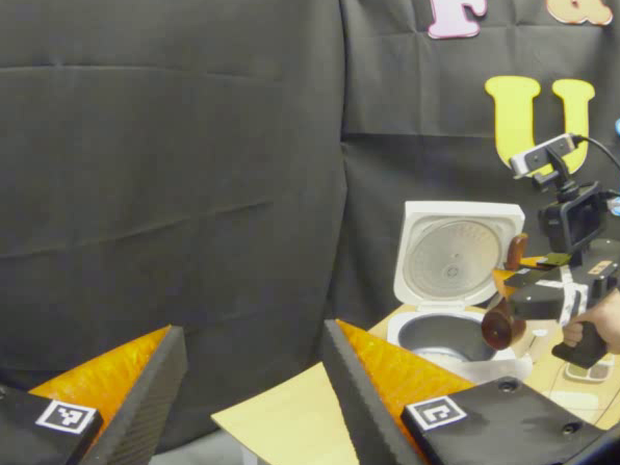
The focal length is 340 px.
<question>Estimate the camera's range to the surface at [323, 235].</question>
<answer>1.219 metres</answer>
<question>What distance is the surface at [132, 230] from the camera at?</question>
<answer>0.673 metres</answer>
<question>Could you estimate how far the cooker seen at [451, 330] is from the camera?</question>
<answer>0.689 metres</answer>
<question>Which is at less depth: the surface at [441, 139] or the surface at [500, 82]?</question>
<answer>the surface at [500, 82]</answer>
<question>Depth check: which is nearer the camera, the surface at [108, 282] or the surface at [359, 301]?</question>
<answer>the surface at [108, 282]</answer>
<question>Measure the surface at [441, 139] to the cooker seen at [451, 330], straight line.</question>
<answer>0.681 metres</answer>
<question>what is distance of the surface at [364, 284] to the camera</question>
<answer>1.309 metres</answer>
